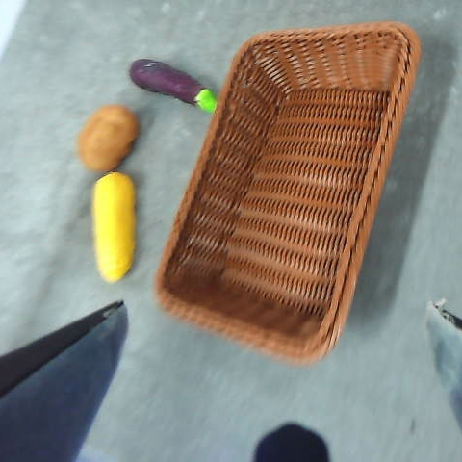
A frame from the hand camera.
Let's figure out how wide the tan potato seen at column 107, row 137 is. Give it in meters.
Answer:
0.060 meters
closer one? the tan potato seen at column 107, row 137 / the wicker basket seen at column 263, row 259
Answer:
the wicker basket
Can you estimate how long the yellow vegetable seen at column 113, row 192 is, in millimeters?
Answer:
130 millimeters
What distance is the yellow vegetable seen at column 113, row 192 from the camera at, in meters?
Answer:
0.505 meters
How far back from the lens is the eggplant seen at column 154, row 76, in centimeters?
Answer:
53.4 centimeters
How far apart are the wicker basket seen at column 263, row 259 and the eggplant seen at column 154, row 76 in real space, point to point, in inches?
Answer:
11.1 inches
